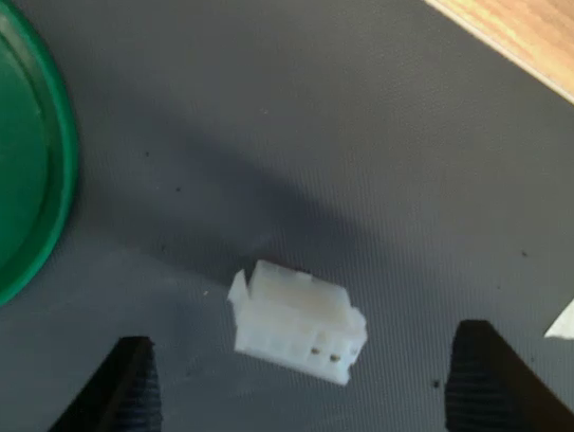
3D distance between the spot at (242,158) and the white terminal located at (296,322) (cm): 3.7
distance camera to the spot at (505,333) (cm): 10.5
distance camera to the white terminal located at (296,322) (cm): 12.9
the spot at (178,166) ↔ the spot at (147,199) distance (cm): 1.0
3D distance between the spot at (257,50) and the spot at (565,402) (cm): 8.7
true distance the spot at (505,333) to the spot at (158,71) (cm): 8.4
